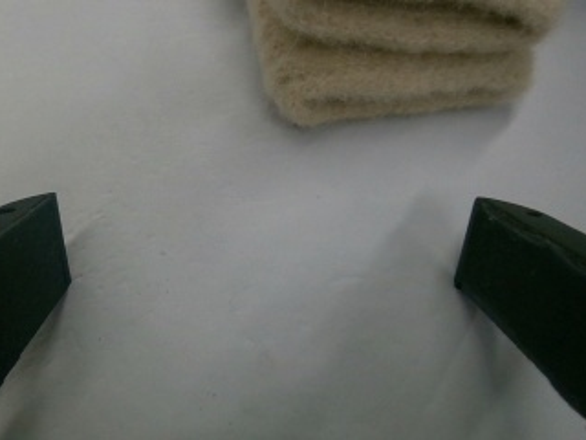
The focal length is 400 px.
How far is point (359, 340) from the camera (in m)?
0.091
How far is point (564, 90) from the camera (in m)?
0.123
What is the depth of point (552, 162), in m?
0.112
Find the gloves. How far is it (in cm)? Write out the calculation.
Position in the image: (407, 55)
Opposite edges: (259, 63), (531, 63)
Apparent span = 531 - 259 = 272 px
Real span ≈ 7.5 cm
Distance from the camera = focal length * real span / apparent span = 400 * 7.5 / 272 = 11.0 cm
